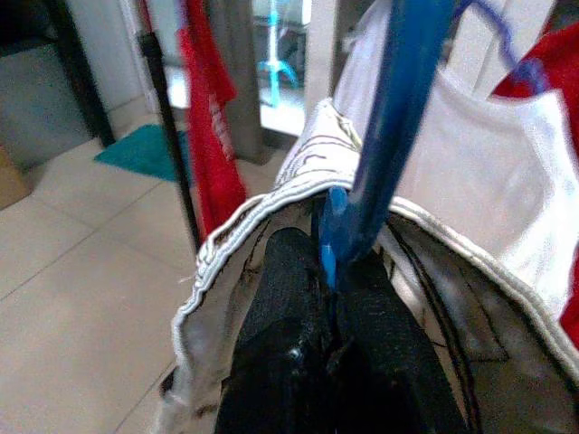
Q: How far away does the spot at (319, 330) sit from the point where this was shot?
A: The camera is 6.1 centimeters from the spot at (319, 330).
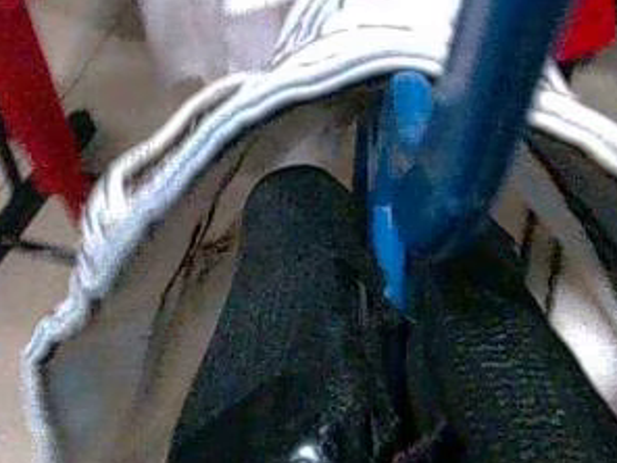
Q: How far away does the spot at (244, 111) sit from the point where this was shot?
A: The camera is 8.5 centimeters from the spot at (244, 111).
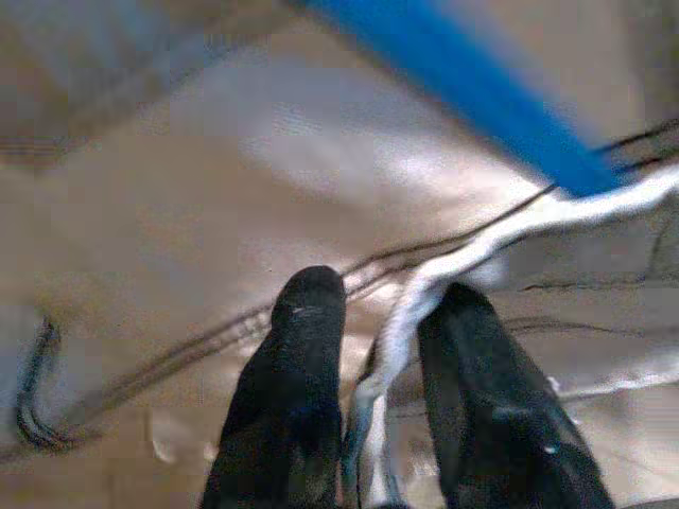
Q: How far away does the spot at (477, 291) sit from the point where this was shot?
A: The camera is 7.8 centimeters from the spot at (477, 291).
